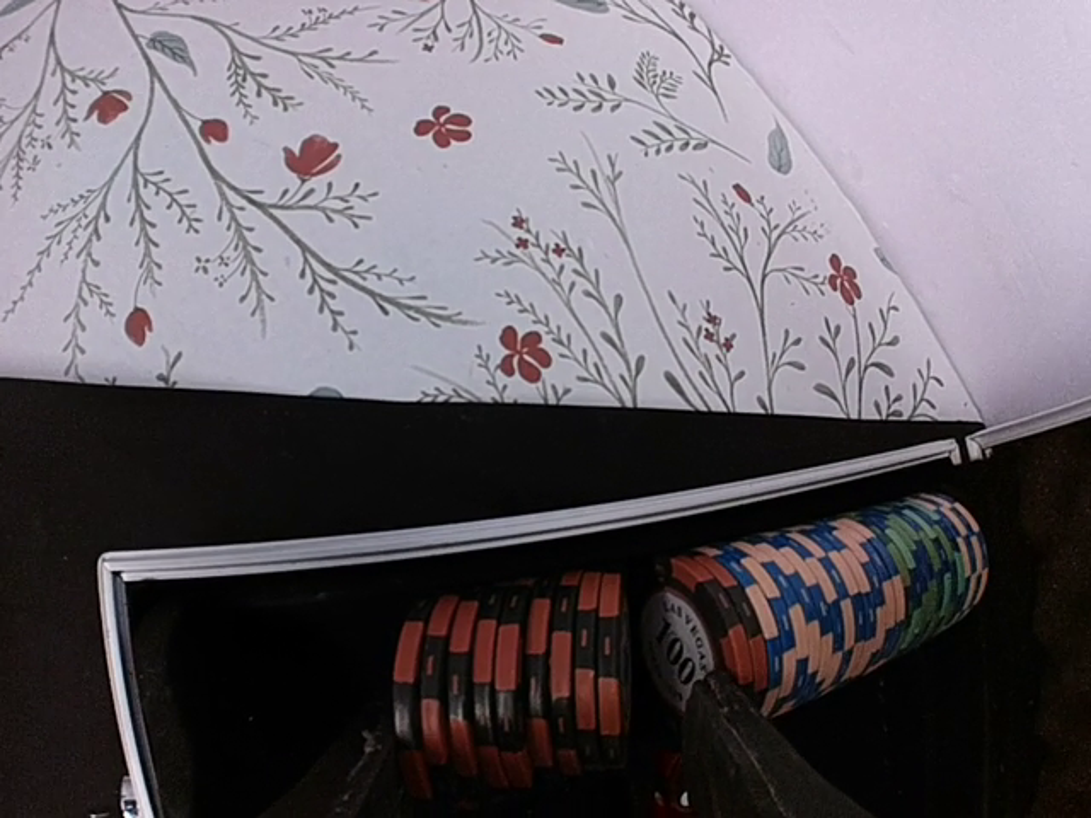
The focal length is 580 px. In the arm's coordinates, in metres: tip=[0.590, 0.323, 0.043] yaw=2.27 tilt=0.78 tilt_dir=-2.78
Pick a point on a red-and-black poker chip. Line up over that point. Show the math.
Red-and-black poker chip: pixel (563, 639)
Going straight down, the gripper lands at: (556, 703)
Error right in the picture ≈ -0.002 m
Error up in the picture ≈ 0.013 m
Picture right, in the arm's axes = (cos(yaw), sin(yaw)) = (cos(2.27), sin(2.27)) = (-0.644, 0.765)
Picture up, in the arm's axes = (-sin(yaw), cos(yaw)) = (-0.765, -0.644)
Move = error right · picture right + error up · picture up = -0.002 · (-0.644, 0.765) + 0.013 · (-0.765, -0.644) = (-0.009, -0.010) m
Target = tip + move = (0.590, 0.323) + (-0.009, -0.010) = (0.581, 0.313) m
Length of the move = √((-0.009)² + (-0.010)²) = 0.013 m
Lined up already (within 0.02 m)? 0.013 < 0.02, so yes
